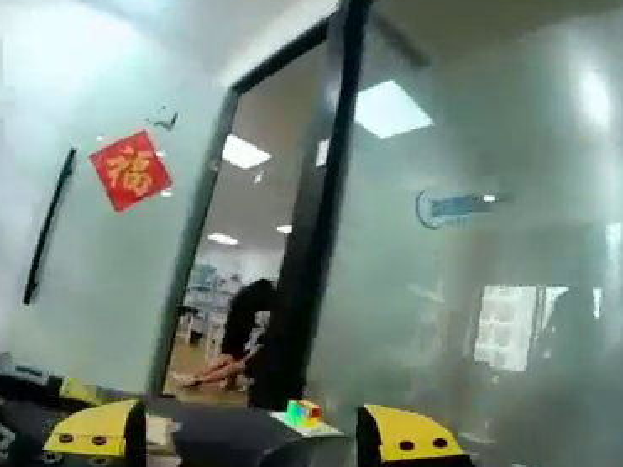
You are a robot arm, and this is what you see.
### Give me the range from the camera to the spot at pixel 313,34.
Estimated at 143.5 cm.

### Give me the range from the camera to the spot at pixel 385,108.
Estimated at 96.7 cm.

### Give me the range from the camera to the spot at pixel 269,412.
Estimated at 71.6 cm.

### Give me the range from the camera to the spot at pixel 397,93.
Estimated at 94.6 cm.

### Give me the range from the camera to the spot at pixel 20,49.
Estimated at 116.9 cm.

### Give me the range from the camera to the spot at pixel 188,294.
Estimated at 164.0 cm.

